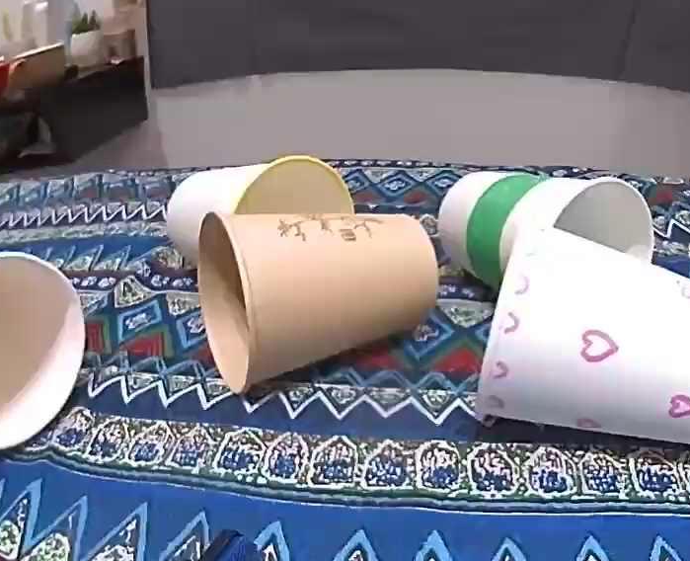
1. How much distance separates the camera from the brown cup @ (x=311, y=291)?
0.220 m
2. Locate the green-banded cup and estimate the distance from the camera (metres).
(x=500, y=220), 0.262 m
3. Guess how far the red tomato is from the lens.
I'd need a view that shows the red tomato, and this one doesn't.
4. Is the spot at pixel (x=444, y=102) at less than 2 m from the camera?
yep
